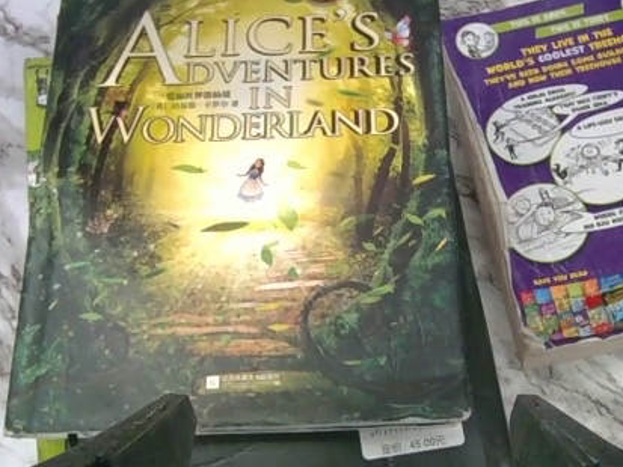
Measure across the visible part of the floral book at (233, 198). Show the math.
Physical size ≈ 15.2 cm
Edge pixels: (30, 198), (456, 198)
Size in pixels = 456 − 30 = 426 px
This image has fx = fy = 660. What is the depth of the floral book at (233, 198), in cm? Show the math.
Depth = focal length × physical size ÷ size in pixels = 660 × 15.2 ÷ 426 = 23.5 cm
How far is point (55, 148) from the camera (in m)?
0.239
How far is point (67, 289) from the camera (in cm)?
22.3
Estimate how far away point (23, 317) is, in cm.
22.1
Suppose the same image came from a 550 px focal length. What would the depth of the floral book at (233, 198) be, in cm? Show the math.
Depth = focal length × physical size ÷ size in pixels = 550 × 15.2 ÷ 426 = 19.6 cm
